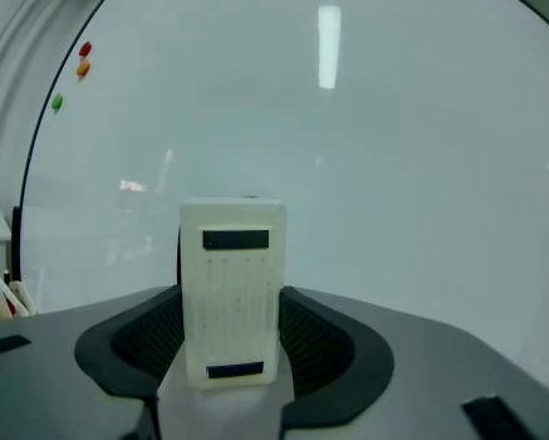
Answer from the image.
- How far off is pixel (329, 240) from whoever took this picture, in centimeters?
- 11.3 cm
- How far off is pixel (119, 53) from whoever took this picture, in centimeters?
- 13.0 cm
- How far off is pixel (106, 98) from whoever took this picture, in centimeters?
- 13.4 cm
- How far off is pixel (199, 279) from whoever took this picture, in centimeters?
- 8.1 cm
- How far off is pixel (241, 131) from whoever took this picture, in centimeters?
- 11.6 cm
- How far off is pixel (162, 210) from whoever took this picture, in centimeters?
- 12.6 cm
